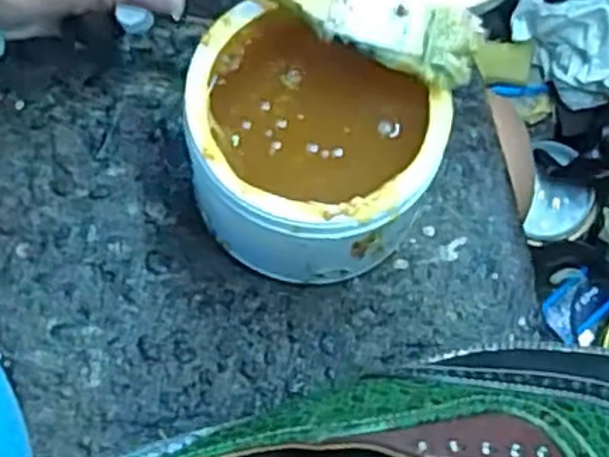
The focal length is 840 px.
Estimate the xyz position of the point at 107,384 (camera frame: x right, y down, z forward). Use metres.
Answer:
(-0.085, 0.070, 0.380)

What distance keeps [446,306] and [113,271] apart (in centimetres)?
15.5

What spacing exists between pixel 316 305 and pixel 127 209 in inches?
3.90

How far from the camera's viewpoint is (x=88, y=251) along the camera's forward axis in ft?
1.32

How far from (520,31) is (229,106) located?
0.49m

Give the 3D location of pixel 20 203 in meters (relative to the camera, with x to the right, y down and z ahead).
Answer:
(-0.127, -0.009, 0.409)

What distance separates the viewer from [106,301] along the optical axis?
1.293ft

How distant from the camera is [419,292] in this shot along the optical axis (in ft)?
1.31

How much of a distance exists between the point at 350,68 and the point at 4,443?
0.21 meters

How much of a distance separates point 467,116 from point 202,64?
15.6 cm

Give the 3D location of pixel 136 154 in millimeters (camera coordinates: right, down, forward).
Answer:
(-78, -34, 422)

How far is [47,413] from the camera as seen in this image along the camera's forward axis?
1.229ft

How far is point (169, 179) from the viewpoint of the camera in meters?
0.42

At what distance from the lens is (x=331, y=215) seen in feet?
1.08

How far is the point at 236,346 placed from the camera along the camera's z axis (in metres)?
0.39

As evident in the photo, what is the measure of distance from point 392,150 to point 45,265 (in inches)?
6.54

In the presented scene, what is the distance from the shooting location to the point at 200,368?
383mm

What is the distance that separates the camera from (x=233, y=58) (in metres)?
0.38
